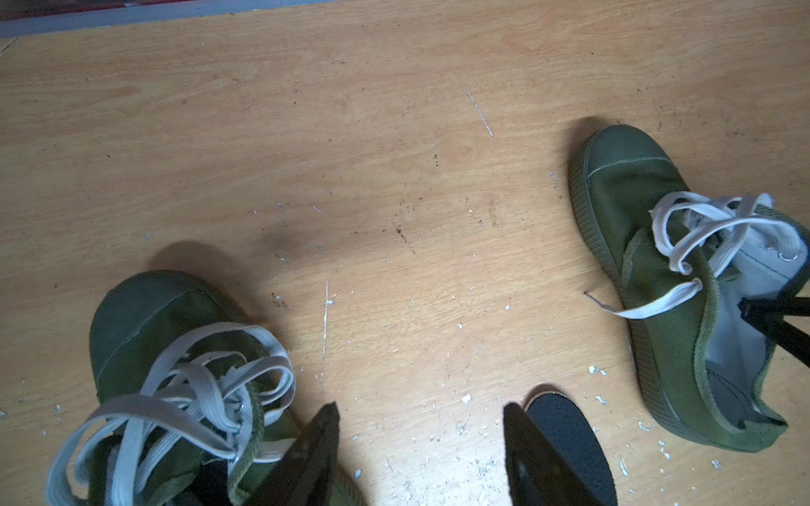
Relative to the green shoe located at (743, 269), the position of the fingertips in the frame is lower.
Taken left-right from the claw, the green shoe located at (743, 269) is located 256 mm to the right.
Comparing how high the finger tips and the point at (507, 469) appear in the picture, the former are higher.
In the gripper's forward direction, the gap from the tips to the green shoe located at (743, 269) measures 127 mm.
